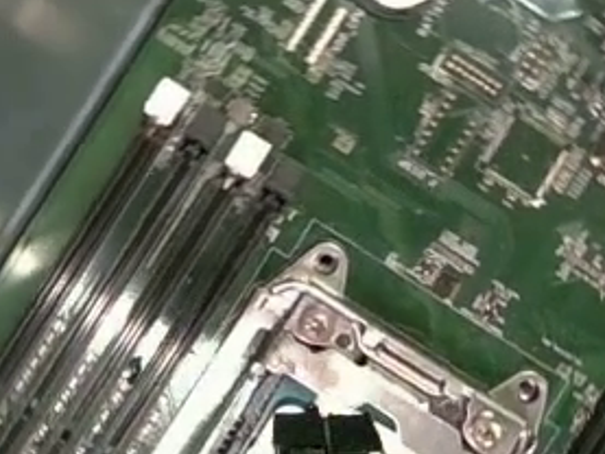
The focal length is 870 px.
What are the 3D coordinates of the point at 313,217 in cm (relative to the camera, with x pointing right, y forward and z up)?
(0.2, 20.6, 0.3)

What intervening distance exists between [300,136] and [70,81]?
58 mm

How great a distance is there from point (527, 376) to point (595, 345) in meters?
0.018

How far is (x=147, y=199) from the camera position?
0.199 metres

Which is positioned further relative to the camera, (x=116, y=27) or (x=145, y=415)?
(x=145, y=415)

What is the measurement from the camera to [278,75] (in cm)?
20.0

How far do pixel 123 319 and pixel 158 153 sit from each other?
4.0 centimetres

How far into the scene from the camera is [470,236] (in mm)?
207

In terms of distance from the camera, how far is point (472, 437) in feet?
0.679

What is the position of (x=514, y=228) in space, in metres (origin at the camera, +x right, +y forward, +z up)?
(0.050, 0.207, 0.000)

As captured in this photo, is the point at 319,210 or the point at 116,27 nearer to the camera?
the point at 116,27

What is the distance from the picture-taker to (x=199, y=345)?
20.6 cm

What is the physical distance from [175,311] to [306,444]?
0.068m

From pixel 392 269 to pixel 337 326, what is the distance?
0.019 meters

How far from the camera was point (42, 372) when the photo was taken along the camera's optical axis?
0.674ft

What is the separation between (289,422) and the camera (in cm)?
15.6

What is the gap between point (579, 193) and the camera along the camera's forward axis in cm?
20.7

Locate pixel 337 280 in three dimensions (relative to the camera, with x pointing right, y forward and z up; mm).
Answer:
(8, 206, -12)

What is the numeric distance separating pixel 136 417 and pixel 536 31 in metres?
0.131

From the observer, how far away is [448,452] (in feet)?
0.678
